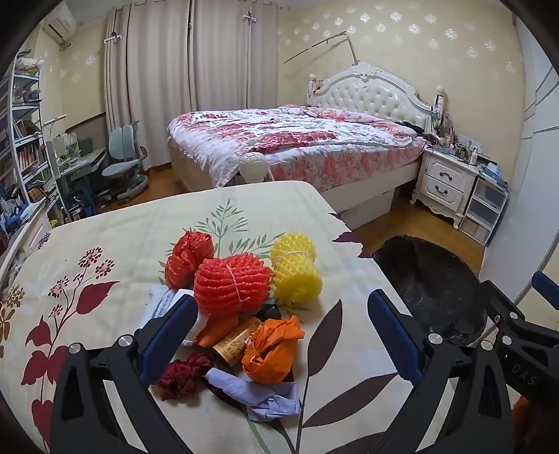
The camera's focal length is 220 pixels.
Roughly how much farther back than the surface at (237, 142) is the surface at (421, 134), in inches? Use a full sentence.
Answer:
The distance from the camera to the surface at (421, 134) minus the distance to the surface at (237, 142) comes out to 28.7 inches.
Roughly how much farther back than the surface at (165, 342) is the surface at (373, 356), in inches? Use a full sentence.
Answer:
The distance from the camera to the surface at (373, 356) minus the distance to the surface at (165, 342) comes out to 3.8 inches.
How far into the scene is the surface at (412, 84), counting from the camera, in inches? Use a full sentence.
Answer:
The z-distance from the camera to the surface at (412, 84) is 58.9 inches.
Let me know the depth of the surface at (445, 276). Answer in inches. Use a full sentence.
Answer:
The distance between the lens and the surface at (445, 276) is 14.7 inches.
